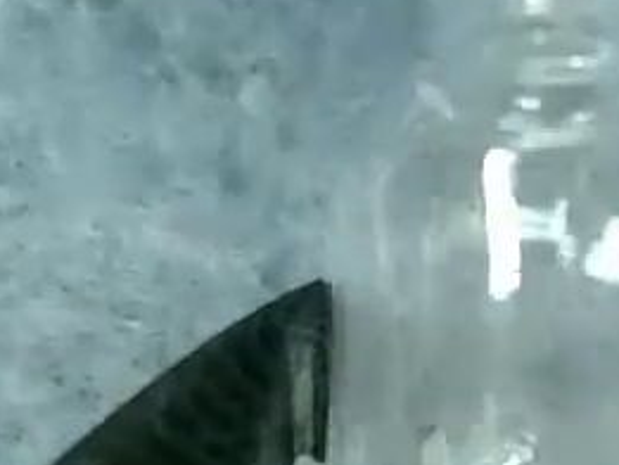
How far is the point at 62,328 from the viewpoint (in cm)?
14.6

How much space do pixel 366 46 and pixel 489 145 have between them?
0.018m

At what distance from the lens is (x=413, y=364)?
0.435 feet

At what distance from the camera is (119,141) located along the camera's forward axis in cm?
12.9

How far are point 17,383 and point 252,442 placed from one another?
0.196 ft

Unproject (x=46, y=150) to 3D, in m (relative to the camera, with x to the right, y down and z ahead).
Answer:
(-0.031, -0.010, 0.131)

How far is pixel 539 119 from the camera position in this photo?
4.47 inches

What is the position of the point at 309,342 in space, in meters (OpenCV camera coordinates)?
(0.000, 0.012, 0.117)

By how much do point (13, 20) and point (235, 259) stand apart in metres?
0.038

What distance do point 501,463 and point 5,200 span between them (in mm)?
70

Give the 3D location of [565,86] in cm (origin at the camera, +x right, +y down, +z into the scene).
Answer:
(2.7, -1.5, 11.1)

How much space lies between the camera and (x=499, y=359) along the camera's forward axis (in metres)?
0.129

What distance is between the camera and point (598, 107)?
11.2 centimetres

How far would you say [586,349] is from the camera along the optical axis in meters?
0.127

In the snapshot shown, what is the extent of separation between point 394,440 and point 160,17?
0.199 ft

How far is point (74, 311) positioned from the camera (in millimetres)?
144

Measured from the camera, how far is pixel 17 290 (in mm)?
143
